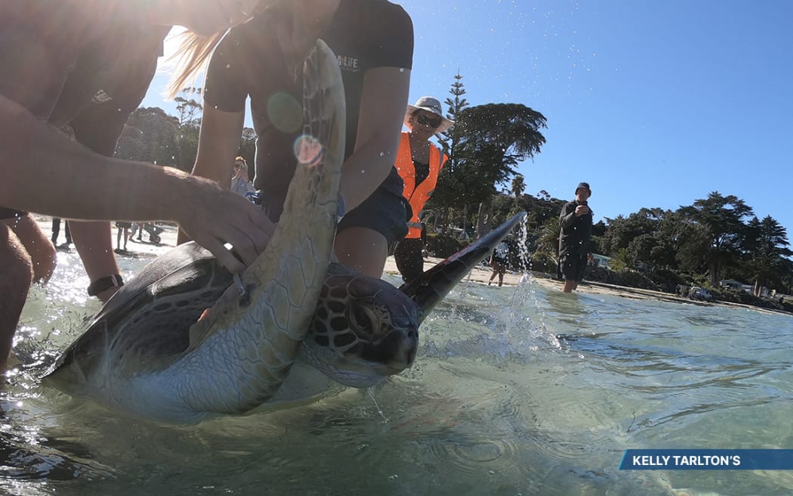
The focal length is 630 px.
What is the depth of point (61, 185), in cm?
134.3
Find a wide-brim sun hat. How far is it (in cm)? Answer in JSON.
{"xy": [429, 108], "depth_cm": 434.0}
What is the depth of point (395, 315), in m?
1.414
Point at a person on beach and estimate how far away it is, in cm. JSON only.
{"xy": [418, 176], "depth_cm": 444.7}
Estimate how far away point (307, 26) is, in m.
1.801
